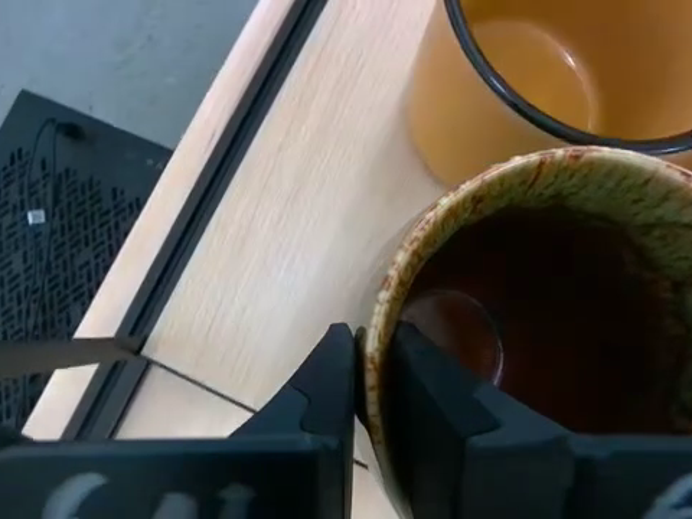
* **pixel <191, 378> depth (from camera) (mm):** 209
* **point-to-point distance pixel <394, 38>–pixel <182, 388> (mm):** 215
* **distance from pixel <191, 378> to pixel <94, 271> (mm):** 278
* **pixel <689, 410> z distance from camera (mm):** 119
* **pixel <394, 38> camera range (mm):** 237
* **closest to lens, pixel <182, 388> or pixel <672, 156>:** pixel <672, 156>
* **true distance pixel <689, 410> to pixel <503, 143> (mm):** 92
* **closer to viewer pixel <94, 271> vs pixel <503, 143>:** pixel <503, 143>
